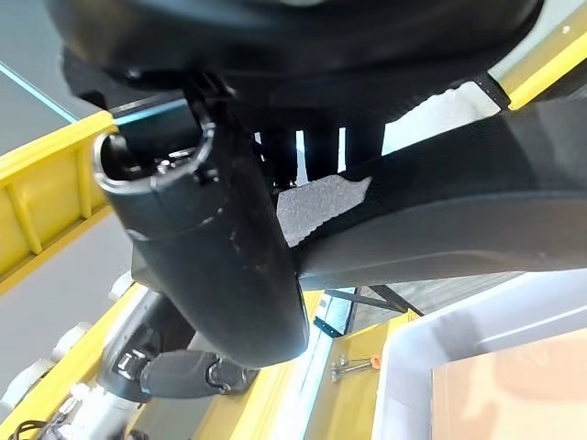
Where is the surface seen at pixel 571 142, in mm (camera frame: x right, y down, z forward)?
(67, -21, 66)

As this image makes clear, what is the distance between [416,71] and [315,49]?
0.092 feet

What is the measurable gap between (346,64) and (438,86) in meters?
0.028

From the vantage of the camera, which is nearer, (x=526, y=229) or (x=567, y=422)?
(x=526, y=229)

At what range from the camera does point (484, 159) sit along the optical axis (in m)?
0.071

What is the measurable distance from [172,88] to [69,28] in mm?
19

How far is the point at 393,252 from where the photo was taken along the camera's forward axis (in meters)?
0.087

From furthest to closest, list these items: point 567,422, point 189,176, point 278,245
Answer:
1. point 567,422
2. point 278,245
3. point 189,176

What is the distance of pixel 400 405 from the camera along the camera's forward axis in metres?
0.498

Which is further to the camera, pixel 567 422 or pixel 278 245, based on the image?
pixel 567 422

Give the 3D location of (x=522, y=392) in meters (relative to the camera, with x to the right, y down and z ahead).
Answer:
(0.329, 0.238, 0.391)

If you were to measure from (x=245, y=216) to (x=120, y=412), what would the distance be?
0.295 meters

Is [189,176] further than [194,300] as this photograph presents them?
No

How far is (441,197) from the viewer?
0.073m

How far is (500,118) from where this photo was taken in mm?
74

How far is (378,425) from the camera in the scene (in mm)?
467

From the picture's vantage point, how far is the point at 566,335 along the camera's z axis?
1.270 feet

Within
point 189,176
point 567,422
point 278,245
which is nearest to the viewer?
point 189,176

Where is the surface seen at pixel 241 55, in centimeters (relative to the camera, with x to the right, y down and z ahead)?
(-1.1, -3.6, 5.8)

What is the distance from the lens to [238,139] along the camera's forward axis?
0.069m

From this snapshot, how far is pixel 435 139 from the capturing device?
0.083m
